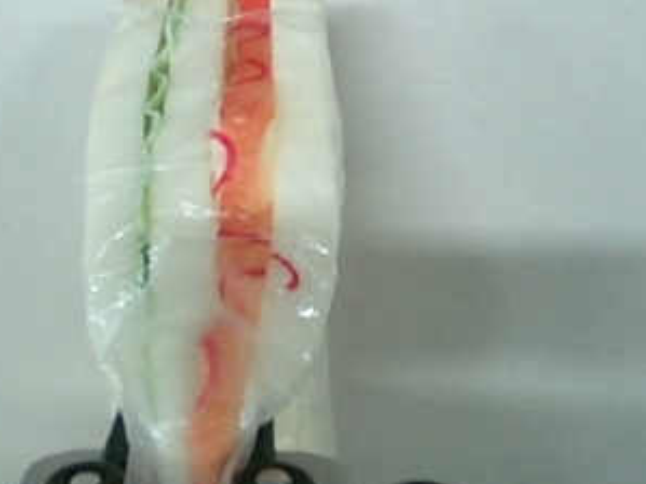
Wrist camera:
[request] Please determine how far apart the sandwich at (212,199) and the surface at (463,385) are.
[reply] About 13.0 cm.
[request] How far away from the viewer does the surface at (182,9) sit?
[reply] About 16.2 cm.
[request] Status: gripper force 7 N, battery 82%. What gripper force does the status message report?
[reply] The reported gripper force is 7 N.
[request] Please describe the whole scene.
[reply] A sandwich in clear plastic wrapping, with white bread and visible green and orange-red fillings, is seen close up against a plain grey-white background. Curved red marks appear on the wrapping, and dark gripper parts are visible at the bottom edge of the photo.
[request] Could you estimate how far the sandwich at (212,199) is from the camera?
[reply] About 14.2 cm.
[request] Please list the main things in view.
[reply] A wrapped sandwich and dark gripper parts
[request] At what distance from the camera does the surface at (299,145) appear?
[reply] About 14.8 cm.
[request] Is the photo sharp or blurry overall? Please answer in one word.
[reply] Blurry
